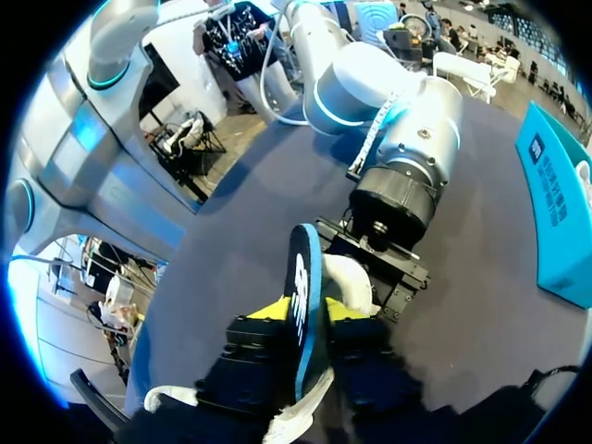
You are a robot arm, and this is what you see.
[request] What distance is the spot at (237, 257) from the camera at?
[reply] It's 28.7 centimeters away.
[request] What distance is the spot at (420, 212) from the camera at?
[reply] It's 11.7 centimeters away.
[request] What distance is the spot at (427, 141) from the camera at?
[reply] It's 16.1 centimeters away.
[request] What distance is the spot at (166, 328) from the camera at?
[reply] It's 25.5 centimeters away.
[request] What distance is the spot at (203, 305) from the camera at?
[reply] It's 26.1 centimeters away.
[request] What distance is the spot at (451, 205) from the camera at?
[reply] It's 23.3 centimeters away.
